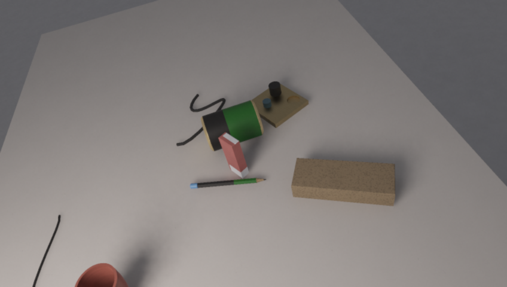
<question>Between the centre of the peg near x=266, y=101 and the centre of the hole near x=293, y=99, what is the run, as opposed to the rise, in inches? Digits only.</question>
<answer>2.2</answer>
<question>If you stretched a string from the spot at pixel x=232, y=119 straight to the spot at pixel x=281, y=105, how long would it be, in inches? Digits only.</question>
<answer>5.4</answer>
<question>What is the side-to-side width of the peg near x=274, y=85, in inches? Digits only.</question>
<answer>1.0</answer>
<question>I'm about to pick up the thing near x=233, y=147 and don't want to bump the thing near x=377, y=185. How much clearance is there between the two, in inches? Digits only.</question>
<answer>3.6</answer>
